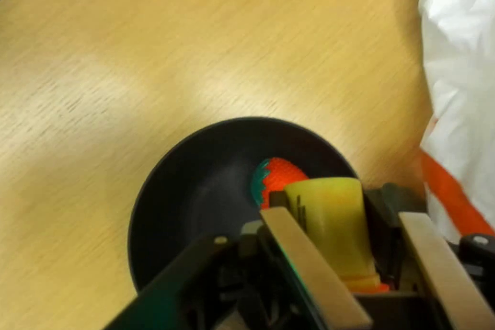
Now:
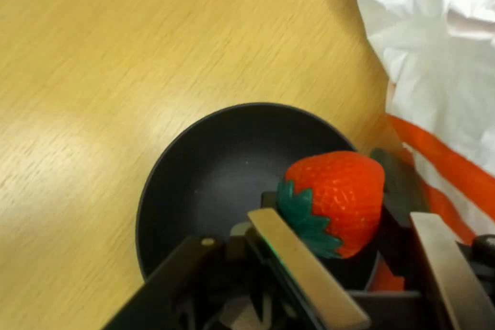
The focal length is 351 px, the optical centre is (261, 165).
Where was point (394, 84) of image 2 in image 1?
[436, 119]
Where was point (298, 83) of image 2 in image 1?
[340, 94]
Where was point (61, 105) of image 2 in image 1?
[109, 69]
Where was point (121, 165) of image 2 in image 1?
[153, 137]
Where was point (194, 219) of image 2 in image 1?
[209, 203]
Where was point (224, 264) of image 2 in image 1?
on the gripper
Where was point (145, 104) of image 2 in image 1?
[187, 84]
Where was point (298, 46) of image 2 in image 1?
[350, 56]
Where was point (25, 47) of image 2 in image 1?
[86, 5]
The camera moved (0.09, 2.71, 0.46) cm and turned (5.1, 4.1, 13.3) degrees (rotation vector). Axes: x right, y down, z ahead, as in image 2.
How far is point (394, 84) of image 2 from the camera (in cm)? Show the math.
Same point in image 1: (436, 119)
Lens distortion: small
Without the rotation = (436, 119) rotated by (-5.1, -4.1, -13.3) degrees = (393, 117)
Shift in y = 117 − 84 = 33 px
Pixels from centre = 117 − 165 = -48 px
Depth = (focal length × move down − pixels from centre × move ahead) ÷ shift = (351 × 2.71 − (-48) × 0.46) ÷ 33 = (951.21 − (-22.08)) ÷ 33 = 973.29 ÷ 33 = 29.5 cm
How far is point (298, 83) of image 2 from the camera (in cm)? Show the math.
Same point in image 1: (340, 94)
Lens distortion: small
Without the rotation = (340, 94) rotated by (-5.1, -4.1, -13.3) degrees = (299, 114)
Shift in y = 114 − 83 = 31 px
Pixels from centre = 114 − 165 = -51 px
Depth = (focal length × move down − pixels from centre × move ahead) ÷ shift = (351 × 2.71 − (-51) × 0.46) ÷ 31 = (951.21 − (-23.46)) ÷ 31 = 974.67 ÷ 31 = 31.4 cm
